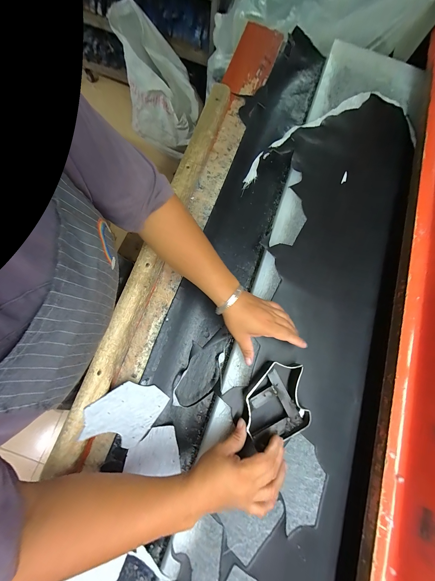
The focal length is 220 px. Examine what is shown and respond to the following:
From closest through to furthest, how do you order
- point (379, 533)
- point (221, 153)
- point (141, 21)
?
1. point (379, 533)
2. point (221, 153)
3. point (141, 21)

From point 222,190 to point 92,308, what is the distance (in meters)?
0.39

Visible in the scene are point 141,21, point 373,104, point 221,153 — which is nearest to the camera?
point 221,153

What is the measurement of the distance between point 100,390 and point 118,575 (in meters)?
0.29

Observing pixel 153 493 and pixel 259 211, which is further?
pixel 259 211

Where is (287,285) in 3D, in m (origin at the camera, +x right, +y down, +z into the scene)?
(0.141, -0.009, 0.448)

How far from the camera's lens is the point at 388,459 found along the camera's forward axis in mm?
331

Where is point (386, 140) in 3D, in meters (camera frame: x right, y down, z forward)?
(0.432, -0.382, 0.566)

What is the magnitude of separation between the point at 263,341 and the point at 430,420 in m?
0.26

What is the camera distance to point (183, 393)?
16.40 inches

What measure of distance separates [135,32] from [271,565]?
1957mm

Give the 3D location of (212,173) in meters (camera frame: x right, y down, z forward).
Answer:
(-0.012, -0.267, 0.500)

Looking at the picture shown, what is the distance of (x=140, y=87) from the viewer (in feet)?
3.62

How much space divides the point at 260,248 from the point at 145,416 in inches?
15.98

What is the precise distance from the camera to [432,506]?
279 millimetres

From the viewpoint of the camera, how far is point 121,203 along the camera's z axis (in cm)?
28.2

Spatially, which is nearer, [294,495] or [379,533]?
[379,533]

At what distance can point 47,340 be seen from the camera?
0.20 m

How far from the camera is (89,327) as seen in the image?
9.41 inches

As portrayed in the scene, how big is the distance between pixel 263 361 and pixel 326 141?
533 mm

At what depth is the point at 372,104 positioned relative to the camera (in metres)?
0.56

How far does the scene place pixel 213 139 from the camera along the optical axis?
505mm

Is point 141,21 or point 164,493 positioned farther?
point 141,21
